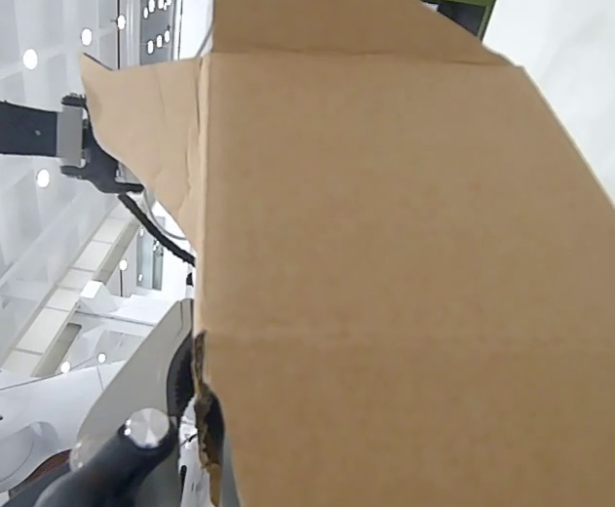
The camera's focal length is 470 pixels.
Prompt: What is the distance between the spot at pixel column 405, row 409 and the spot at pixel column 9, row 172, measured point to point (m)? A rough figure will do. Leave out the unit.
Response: 5.84

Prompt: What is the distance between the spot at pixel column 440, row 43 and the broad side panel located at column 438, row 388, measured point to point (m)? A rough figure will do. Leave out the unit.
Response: 0.08

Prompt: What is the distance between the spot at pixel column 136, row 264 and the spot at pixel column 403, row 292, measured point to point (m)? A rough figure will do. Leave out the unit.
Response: 6.42

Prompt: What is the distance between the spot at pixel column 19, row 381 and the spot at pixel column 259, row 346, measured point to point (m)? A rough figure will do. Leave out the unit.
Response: 0.51

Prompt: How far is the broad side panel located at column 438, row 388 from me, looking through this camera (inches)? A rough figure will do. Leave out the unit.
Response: 3

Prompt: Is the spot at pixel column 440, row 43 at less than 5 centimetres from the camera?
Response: Nope.

